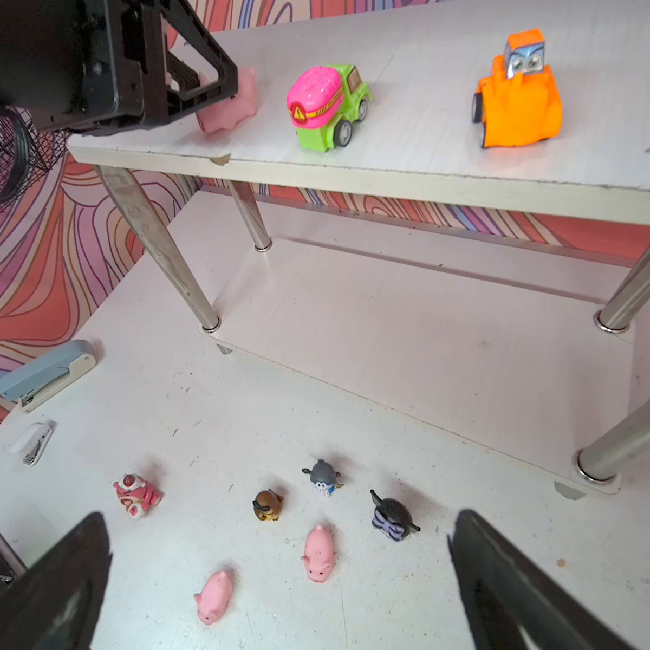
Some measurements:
How much more must the gripper move forward for its fingers to be level with the brown figurine @ (x=267, y=505)?
A: 0.131 meters B: 0.226 meters
B
How far to the left or right of where the gripper is pointing is the brown figurine @ (x=267, y=505), in metres?
left by 0.015 meters
